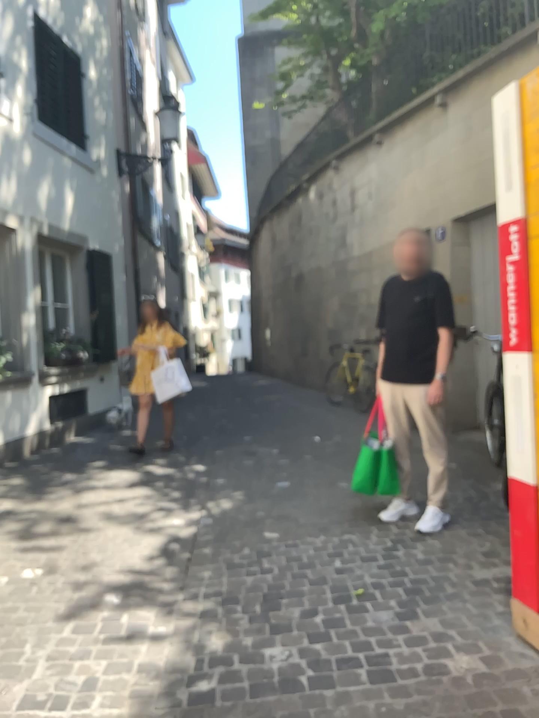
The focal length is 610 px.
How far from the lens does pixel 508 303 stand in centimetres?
232

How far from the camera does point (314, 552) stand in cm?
347

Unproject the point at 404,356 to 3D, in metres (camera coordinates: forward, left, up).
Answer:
(3.75, -0.82, 0.00)

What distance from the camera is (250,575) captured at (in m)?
3.22

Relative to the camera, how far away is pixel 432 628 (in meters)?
2.55

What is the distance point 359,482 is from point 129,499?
189cm

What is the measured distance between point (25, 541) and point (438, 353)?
2.85 m

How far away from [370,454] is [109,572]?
72.1 inches

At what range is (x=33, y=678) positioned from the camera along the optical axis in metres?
2.32

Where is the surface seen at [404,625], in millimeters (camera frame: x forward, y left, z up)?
(2592, -569, -1145)

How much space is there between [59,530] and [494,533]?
2785mm

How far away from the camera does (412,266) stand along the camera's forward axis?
12.4 ft

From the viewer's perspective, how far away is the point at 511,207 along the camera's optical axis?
89.1 inches

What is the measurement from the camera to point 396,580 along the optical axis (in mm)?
3027

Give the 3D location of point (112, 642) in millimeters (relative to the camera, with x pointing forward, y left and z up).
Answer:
(2596, 675, -1218)

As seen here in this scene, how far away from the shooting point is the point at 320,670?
231cm

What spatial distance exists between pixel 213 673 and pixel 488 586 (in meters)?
1.37
